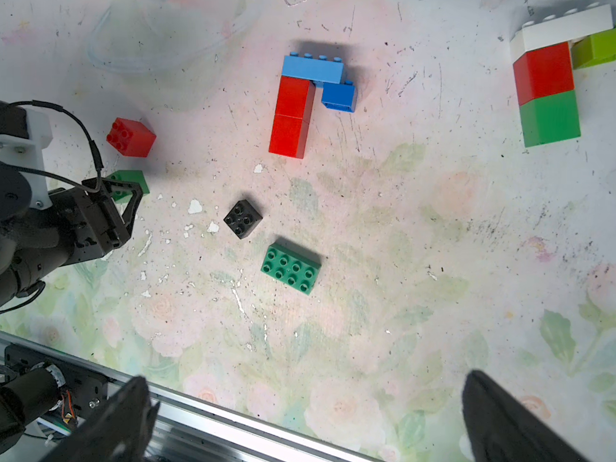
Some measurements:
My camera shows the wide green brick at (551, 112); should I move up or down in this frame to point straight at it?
up
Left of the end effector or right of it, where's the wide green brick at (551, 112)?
right
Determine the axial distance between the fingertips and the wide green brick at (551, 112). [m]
0.225 m
